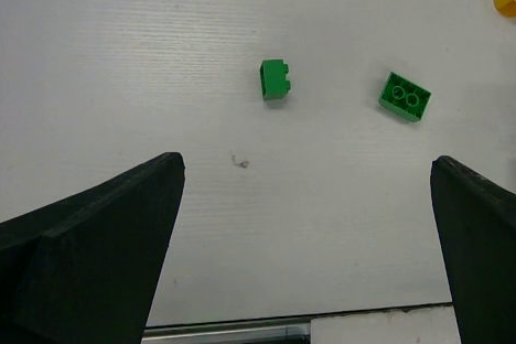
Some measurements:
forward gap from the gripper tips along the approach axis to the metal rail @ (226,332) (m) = 0.008
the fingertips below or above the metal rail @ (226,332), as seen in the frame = above
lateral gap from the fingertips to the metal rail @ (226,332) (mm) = left by 77
